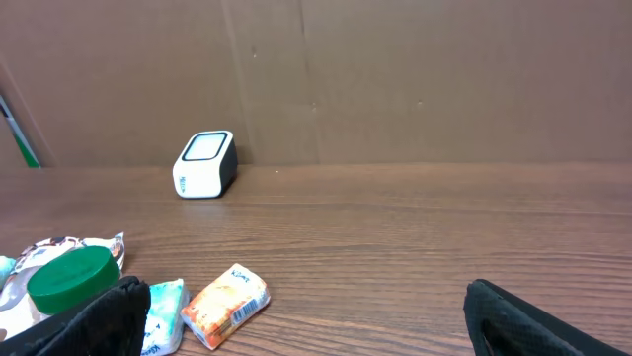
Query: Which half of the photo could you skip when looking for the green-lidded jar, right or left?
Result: Right.
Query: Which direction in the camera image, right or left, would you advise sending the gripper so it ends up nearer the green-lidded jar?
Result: Left.
